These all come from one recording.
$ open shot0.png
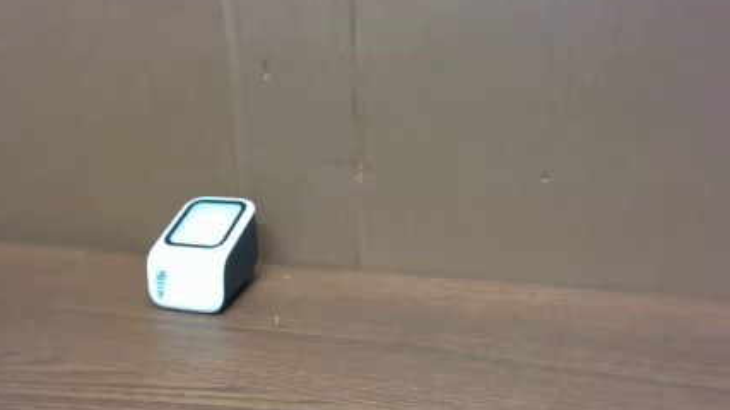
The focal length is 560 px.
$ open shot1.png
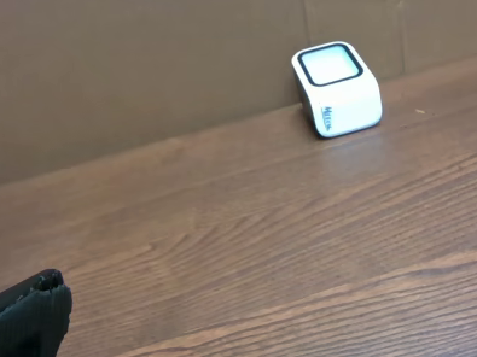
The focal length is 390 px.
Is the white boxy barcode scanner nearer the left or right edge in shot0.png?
left
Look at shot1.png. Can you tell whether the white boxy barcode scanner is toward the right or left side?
right
